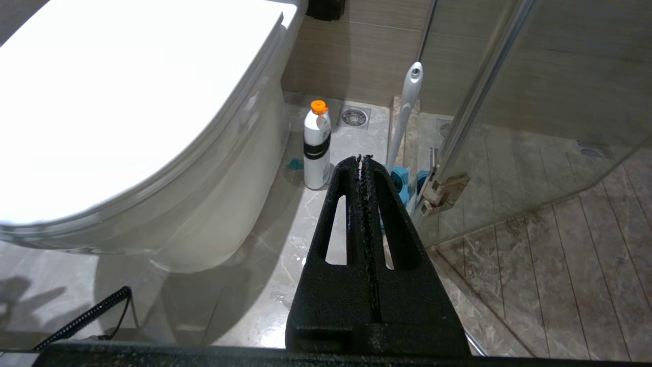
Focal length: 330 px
Q1. Which is more close to camera, the large glossy white toilet bowl at column 219, row 204 or the orange-capped white bottle at column 317, row 148?
[1] the large glossy white toilet bowl
[2] the orange-capped white bottle
A1. [1] the large glossy white toilet bowl

Q2. Tell me how far into the scene the grey floor at column 270, row 265 sits, measured from the camera.
[1] 73.2 cm
[2] 33.3 cm
A2. [1] 73.2 cm

Q3. Looking at this photo, what's the depth of the surface at column 560, row 320?
[1] 37.2 cm
[2] 20.1 cm
[3] 68.6 cm
A3. [3] 68.6 cm

Q4. Give me the range from the camera to the surface at column 18, row 173.
[1] 68.1 cm
[2] 18.4 cm
[3] 35.4 cm
[4] 9.5 cm
A4. [3] 35.4 cm

Q5. Of the surface at column 119, row 233 and the surface at column 82, row 51, is the latter farther from the camera?
[1] No
[2] Yes
A5. [2] Yes

Q6. Does the surface at column 47, row 90 lie farther from the camera than the surface at column 631, row 341?
[1] Yes
[2] No
A6. [2] No

Q7. how far away is the surface at column 68, row 284 from the camera in this shot
[1] 69.7 cm
[2] 39.8 cm
A7. [1] 69.7 cm

